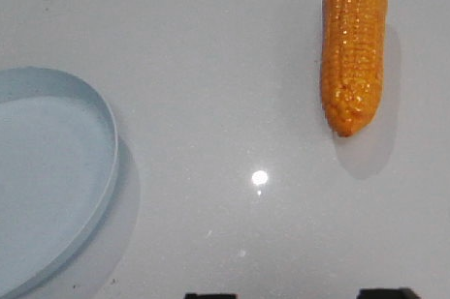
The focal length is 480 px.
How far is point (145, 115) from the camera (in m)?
0.341
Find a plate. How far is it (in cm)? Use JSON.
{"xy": [48, 131], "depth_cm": 34.2}
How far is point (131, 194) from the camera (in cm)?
30.8
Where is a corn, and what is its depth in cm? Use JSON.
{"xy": [354, 0], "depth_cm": 31.0}
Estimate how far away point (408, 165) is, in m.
0.294
